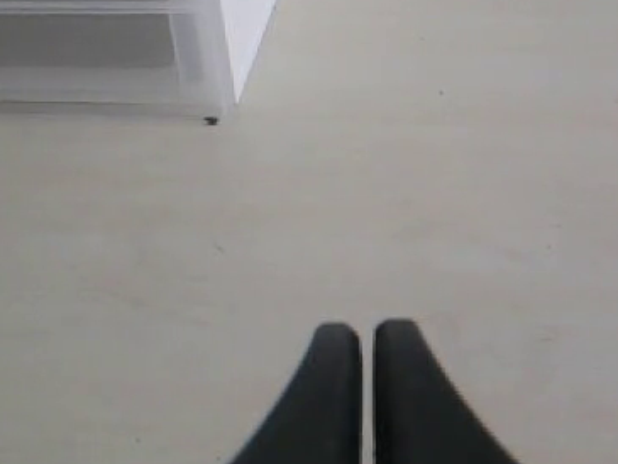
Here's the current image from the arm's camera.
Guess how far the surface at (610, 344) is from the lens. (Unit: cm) 33.5 centimeters.
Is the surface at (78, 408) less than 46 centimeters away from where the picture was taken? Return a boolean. True
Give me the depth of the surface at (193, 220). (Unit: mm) 417 millimeters.
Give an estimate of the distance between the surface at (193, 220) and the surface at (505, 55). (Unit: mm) 232 millimeters.
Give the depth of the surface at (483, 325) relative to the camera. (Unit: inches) 13.7 inches.
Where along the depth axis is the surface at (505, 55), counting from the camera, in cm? 51.6 centimeters.
